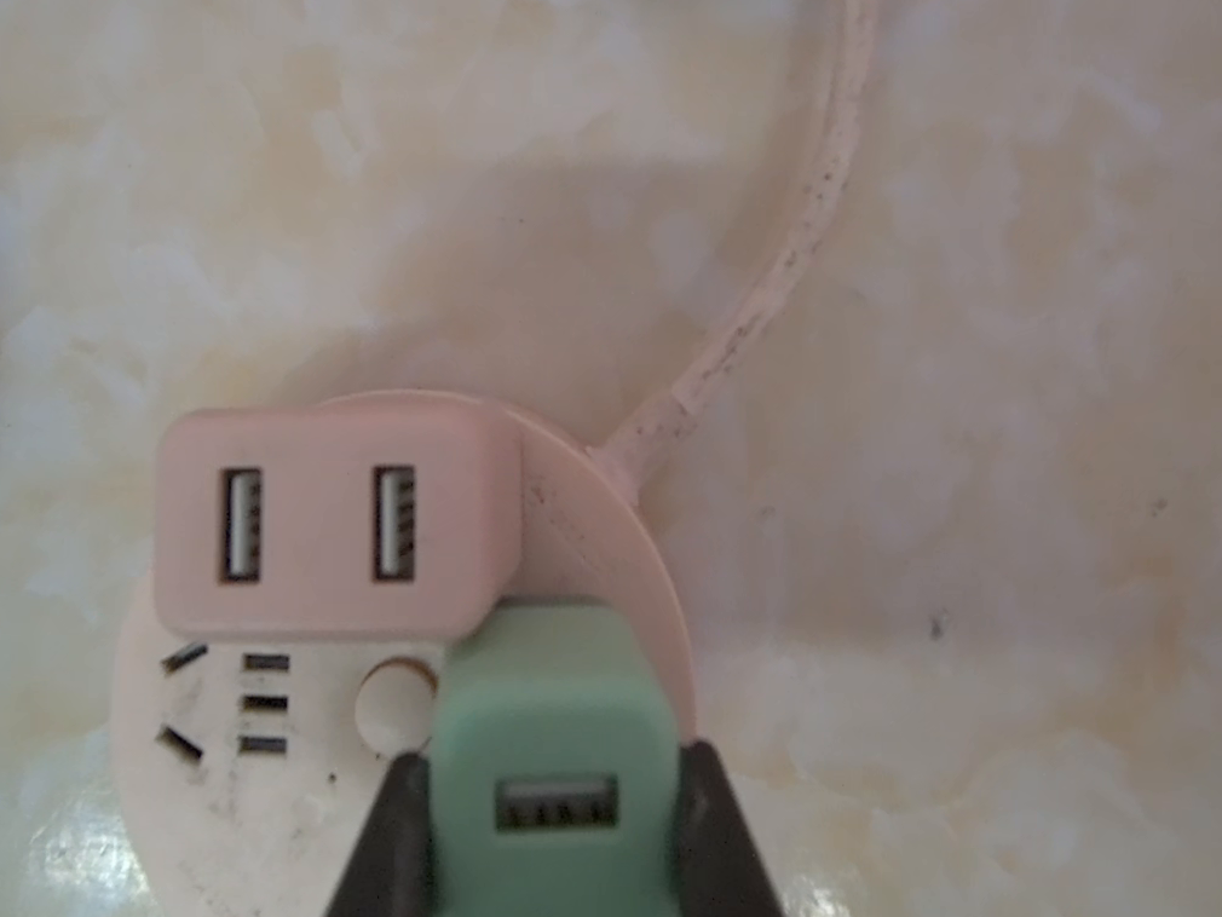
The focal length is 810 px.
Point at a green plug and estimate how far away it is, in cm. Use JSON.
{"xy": [557, 750], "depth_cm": 7.5}
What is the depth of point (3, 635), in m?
0.17
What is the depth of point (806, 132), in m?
0.17
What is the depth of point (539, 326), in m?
0.17
